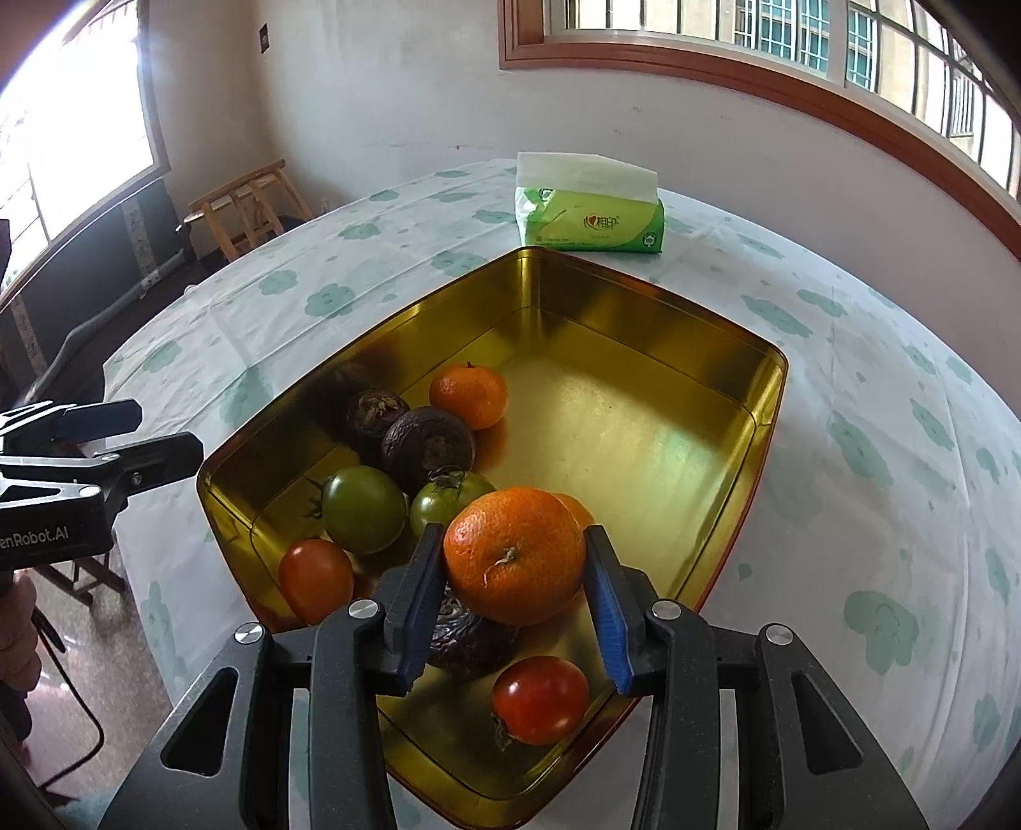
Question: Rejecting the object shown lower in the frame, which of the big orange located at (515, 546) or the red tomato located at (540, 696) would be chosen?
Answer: the big orange

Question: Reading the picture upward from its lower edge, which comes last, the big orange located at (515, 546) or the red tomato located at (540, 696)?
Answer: the big orange

